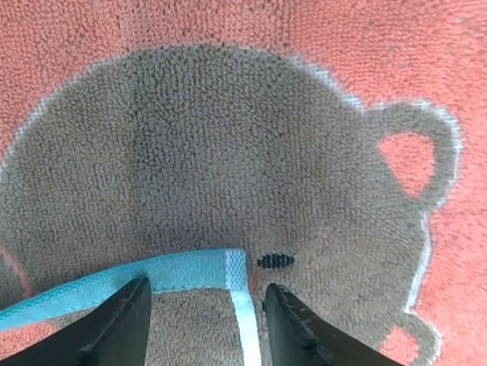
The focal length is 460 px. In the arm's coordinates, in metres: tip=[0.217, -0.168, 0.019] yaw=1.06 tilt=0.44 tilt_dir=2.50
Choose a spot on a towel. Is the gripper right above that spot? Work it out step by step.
Towel: pixel (358, 124)
Spot straight below the gripper: (207, 288)
Offset right in the image ≈ 0.047 m
Offset up in the image ≈ 0.054 m
Image right, in the arm's axes = (cos(yaw), sin(yaw)) = (cos(1.06), sin(1.06)) = (0.489, 0.872)
Image up, in the arm's axes = (-sin(yaw), cos(yaw)) = (-0.872, 0.489)
Move = offset right × image right + offset up × image up = 0.047 × (0.489, 0.872) + 0.054 × (-0.872, 0.489) = (-0.024, 0.067) m
New position = tip + move = (0.217, -0.168) + (-0.024, 0.067) = (0.193, -0.101) m
Distance to move = √((-0.024)² + 0.067²) = 0.071 m
Lined up (within 0.02 m)? 0.071 ≥ 0.02, so no
